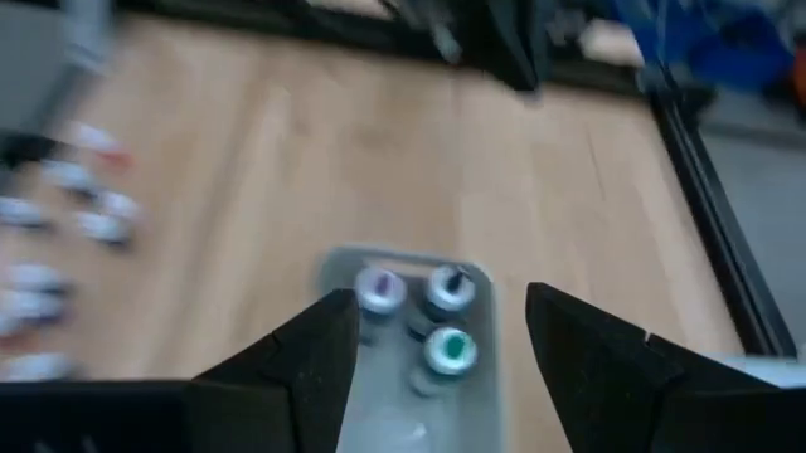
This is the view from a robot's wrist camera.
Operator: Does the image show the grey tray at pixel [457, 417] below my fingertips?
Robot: yes
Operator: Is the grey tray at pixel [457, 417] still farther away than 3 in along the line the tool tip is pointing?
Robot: yes
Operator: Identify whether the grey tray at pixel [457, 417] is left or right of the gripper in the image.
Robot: right
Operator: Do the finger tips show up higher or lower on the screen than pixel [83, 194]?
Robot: lower
